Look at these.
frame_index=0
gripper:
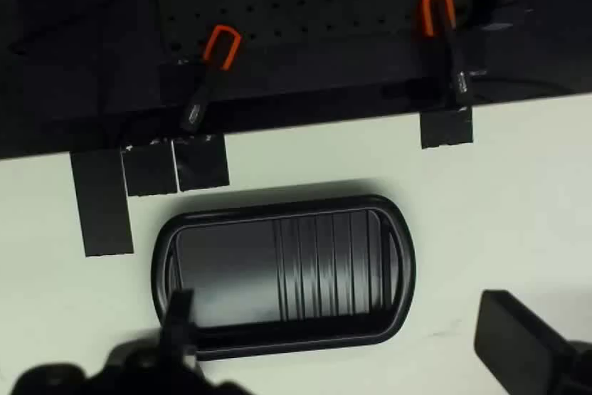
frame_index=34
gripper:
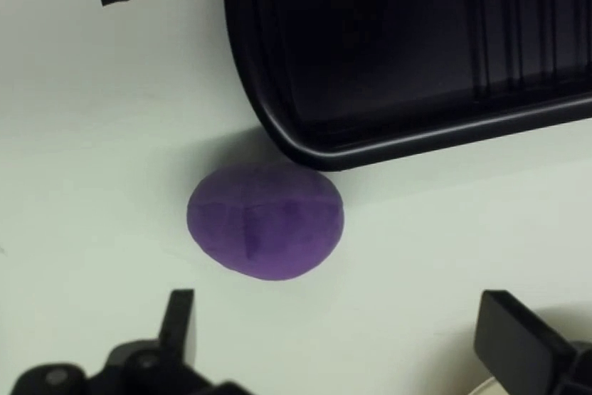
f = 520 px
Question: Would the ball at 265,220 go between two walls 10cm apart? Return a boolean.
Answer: True

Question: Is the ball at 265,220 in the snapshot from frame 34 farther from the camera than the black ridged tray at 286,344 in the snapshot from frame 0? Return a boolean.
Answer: False

